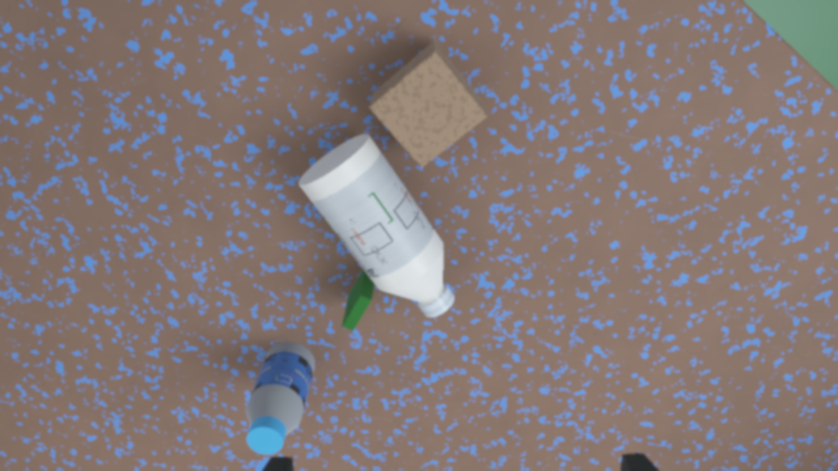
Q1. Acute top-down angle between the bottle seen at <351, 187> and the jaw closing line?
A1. 58 deg

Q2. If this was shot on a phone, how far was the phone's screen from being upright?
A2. 64 deg

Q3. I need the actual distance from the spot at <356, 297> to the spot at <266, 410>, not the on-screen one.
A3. 0.12 m

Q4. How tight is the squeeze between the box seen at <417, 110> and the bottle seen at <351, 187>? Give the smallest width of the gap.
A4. 0.02 m

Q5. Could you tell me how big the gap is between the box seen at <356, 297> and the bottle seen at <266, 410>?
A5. 0.07 m

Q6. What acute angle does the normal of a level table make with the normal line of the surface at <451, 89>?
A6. 0 deg

